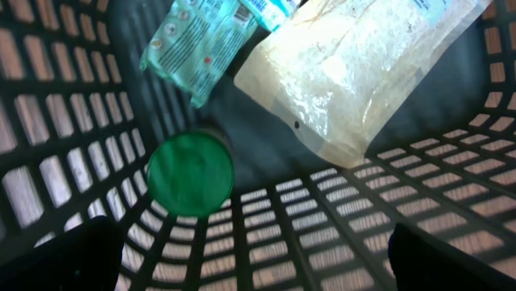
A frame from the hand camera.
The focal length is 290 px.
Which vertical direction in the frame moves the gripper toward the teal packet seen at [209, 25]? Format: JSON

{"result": "up"}

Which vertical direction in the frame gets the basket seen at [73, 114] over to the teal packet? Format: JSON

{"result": "up"}

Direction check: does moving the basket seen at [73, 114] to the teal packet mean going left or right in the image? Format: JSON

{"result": "right"}

